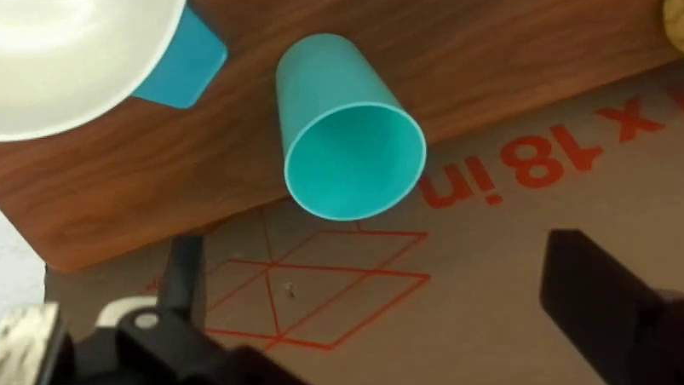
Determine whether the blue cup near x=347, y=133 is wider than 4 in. no
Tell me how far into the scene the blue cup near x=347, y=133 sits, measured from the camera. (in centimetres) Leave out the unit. 24.0
